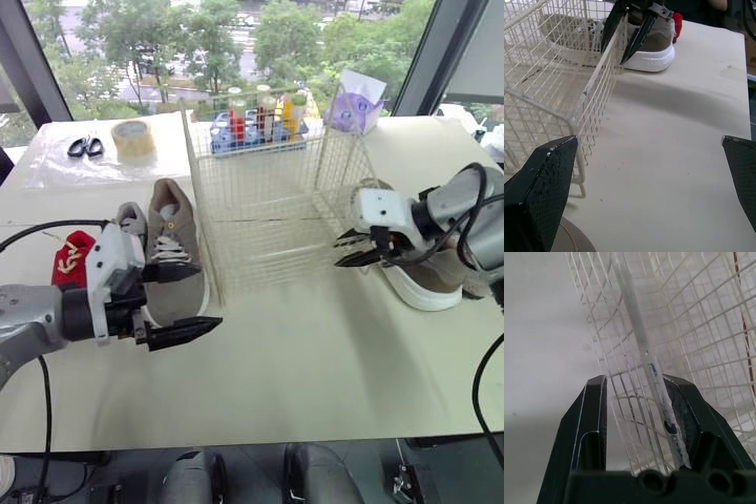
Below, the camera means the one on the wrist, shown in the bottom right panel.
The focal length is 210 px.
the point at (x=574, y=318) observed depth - 162 millimeters
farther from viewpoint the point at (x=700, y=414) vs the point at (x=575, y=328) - the point at (x=575, y=328)
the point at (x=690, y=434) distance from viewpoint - 71 millimeters
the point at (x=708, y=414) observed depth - 72 millimeters
